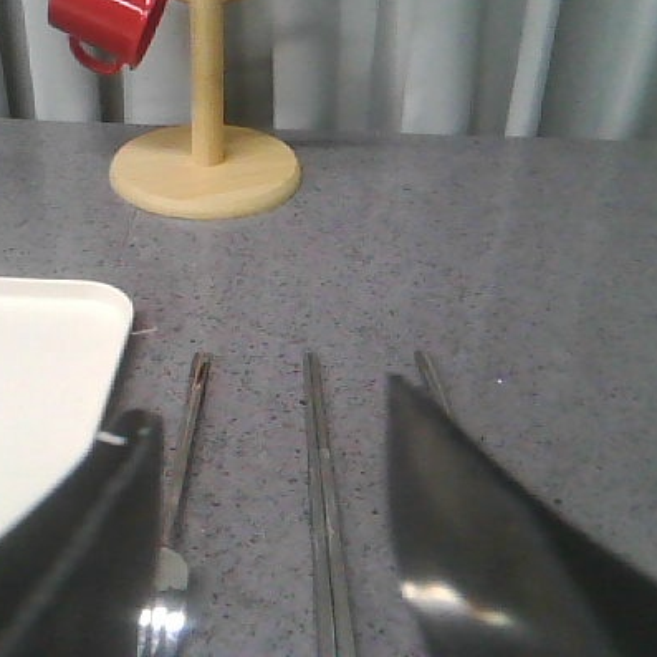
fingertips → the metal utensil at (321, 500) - 26 centimeters
